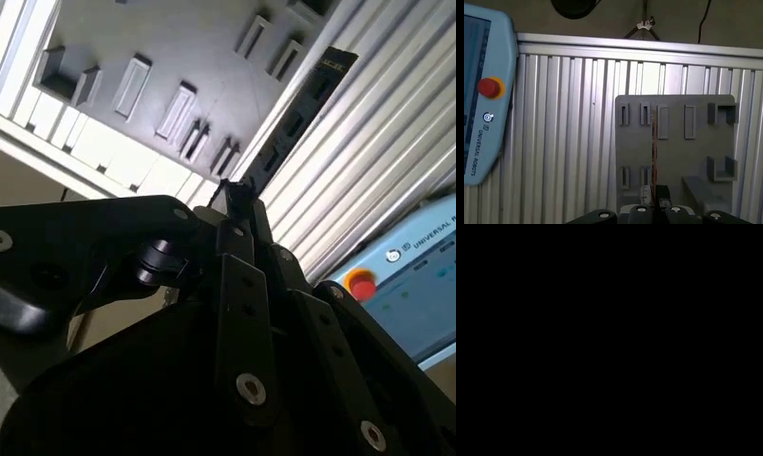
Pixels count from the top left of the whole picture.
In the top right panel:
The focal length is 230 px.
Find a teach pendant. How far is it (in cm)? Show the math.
Location: (471, 90)
Opposite edges: (483, 7), (483, 180)
Size in pixels = 180 - 7 = 173 px
Physical size ≈ 28.3 cm
Depth = focal length * physical size / size in pixels = 230 * 28.3 / 173 = 37.6 cm
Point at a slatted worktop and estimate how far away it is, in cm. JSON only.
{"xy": [564, 154], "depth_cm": 40.9}
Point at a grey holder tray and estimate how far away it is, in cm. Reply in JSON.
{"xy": [680, 154], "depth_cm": 40.0}
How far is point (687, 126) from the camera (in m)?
0.390
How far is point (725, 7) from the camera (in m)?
1.167
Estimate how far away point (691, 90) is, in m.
0.400
